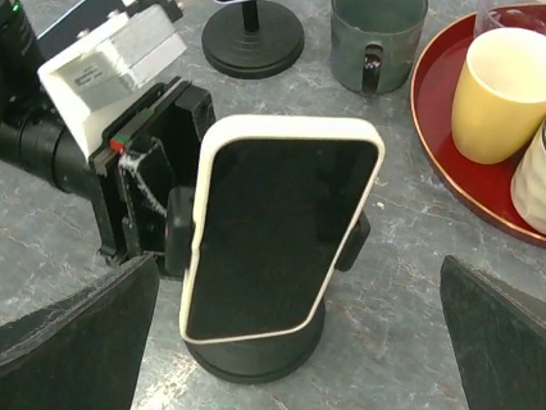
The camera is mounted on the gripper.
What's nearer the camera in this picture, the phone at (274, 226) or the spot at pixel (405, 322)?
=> The phone at (274, 226)
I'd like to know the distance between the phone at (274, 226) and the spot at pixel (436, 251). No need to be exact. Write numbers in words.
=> Twenty-four centimetres
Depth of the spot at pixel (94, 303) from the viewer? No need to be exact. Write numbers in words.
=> Eleven centimetres
